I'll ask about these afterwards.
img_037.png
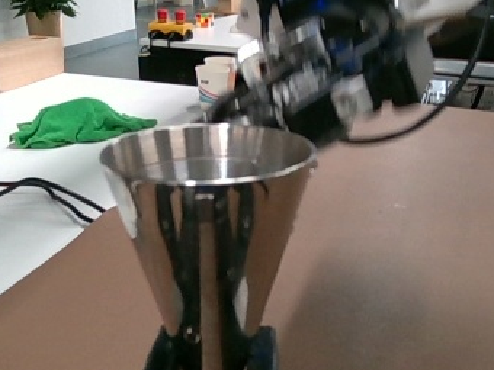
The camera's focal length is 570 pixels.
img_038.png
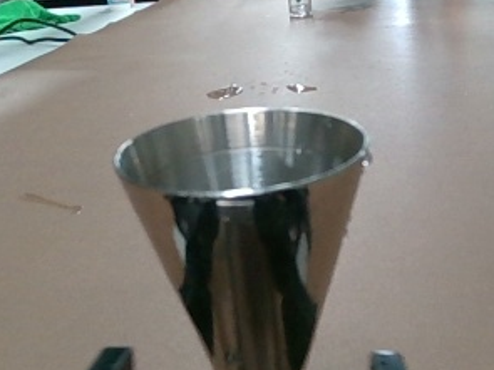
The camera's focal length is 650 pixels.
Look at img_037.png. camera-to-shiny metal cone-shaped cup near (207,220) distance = 10.5 centimeters
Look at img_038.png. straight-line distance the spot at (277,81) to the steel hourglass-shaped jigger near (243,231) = 61.4 centimeters
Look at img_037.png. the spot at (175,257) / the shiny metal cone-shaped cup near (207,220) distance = 1.2 centimeters
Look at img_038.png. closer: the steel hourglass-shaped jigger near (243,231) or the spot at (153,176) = the steel hourglass-shaped jigger near (243,231)
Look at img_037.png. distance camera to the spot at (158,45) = 198.3 centimeters
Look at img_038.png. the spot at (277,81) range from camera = 70.9 centimeters
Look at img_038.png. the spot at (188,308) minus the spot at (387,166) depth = -31.2 centimeters
